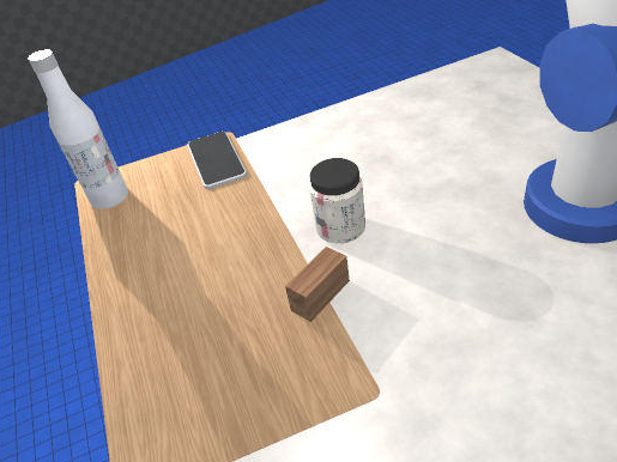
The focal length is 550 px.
range the block at x=318, y=284 to the phone at x=216, y=159: 14.2 inches
the phone at x=216, y=159 vs the block at x=318, y=284 farther: The phone
nearer of the jar at x=337, y=200 and the surface at x=143, y=138: The jar at x=337, y=200
